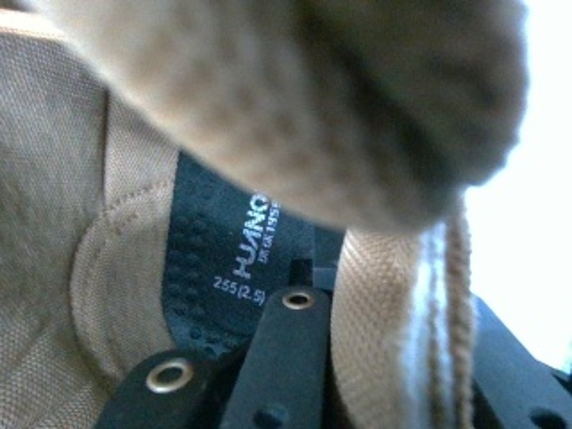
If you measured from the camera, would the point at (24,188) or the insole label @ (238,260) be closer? point at (24,188)
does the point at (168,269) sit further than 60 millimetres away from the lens yes
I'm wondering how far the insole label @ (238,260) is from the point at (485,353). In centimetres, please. 10.2
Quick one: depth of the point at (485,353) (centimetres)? 5.8
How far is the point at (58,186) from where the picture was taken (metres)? 0.085
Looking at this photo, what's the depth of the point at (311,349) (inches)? 2.5
